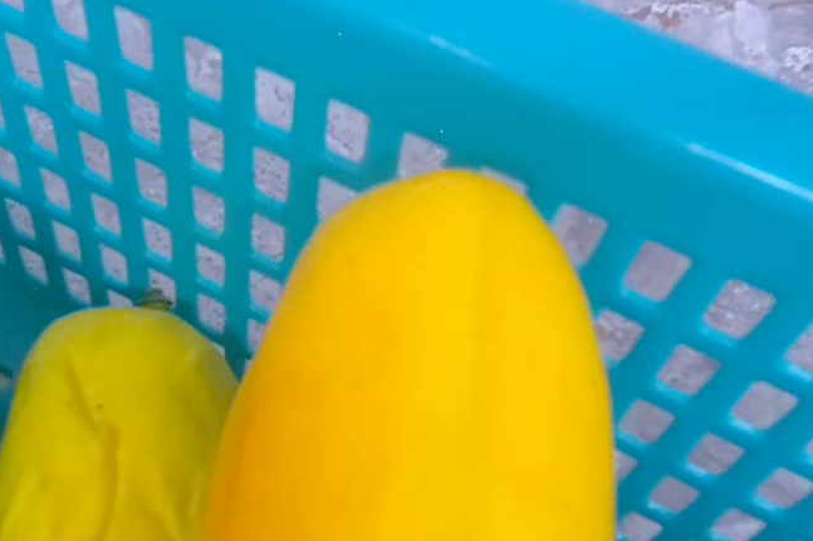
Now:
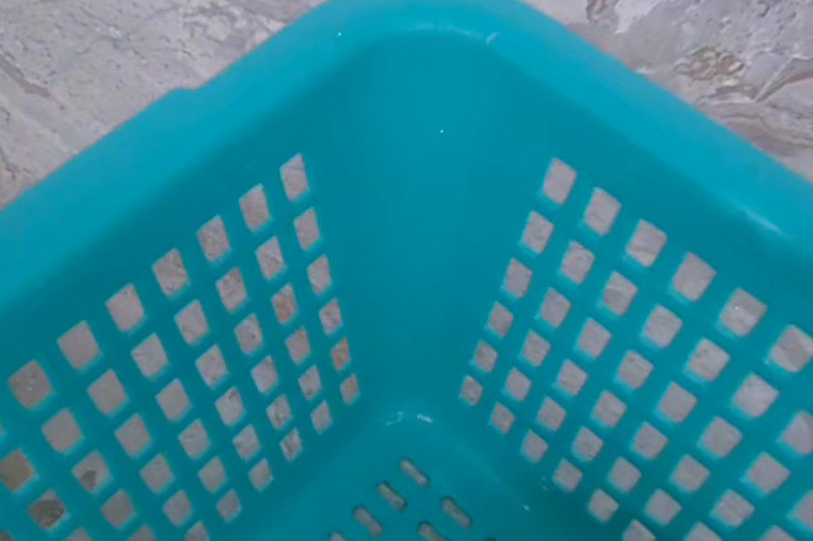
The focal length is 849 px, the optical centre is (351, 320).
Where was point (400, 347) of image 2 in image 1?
out of view
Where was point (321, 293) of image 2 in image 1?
out of view
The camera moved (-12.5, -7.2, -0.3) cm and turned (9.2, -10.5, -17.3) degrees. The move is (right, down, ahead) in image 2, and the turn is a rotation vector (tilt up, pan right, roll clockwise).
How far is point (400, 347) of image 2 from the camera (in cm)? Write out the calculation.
In image 1: out of view, so can't triangulate
Depth by eye ~ 22.3 cm
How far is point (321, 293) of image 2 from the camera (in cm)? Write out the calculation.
In image 1: out of view, so can't triangulate
Depth by eye ~ 19.8 cm
